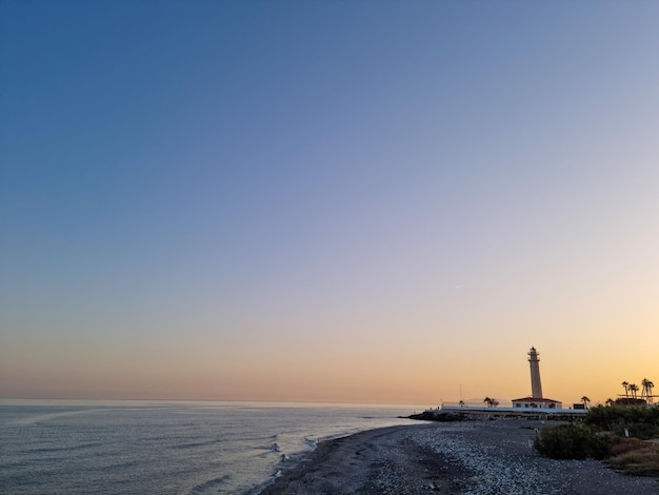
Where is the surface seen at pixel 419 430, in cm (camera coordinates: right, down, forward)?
(1319, 2676, 6706)

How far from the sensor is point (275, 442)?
53.5m

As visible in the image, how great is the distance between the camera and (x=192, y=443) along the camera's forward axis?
50.7m

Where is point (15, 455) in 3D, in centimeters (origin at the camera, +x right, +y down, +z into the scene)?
(-2690, 1780, 3919)

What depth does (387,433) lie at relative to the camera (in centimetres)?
6153

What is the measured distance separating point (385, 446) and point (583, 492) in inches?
1158

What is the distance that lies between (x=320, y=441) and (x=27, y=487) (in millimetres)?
32422

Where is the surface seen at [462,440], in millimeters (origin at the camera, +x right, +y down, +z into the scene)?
(12855, 18648, 44188)

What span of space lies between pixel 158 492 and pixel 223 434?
39981mm

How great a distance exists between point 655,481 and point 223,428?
225 ft

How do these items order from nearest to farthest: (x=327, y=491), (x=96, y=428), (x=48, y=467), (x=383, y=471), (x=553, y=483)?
(x=553, y=483) < (x=327, y=491) < (x=383, y=471) < (x=48, y=467) < (x=96, y=428)

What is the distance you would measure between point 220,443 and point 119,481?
76.7 ft

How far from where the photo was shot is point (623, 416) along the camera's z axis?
43125 mm

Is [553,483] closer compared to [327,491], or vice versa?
[553,483]

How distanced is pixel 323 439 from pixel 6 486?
36.2 m

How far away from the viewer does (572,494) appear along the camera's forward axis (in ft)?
55.9

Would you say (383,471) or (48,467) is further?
(48,467)

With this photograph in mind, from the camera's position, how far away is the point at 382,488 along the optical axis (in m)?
22.5

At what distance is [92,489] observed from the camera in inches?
1057

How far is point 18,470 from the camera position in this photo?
32.2 metres

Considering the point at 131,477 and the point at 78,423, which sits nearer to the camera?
the point at 131,477

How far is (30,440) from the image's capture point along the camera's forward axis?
50.7m

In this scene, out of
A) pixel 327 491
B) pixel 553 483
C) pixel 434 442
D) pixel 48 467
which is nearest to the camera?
pixel 553 483
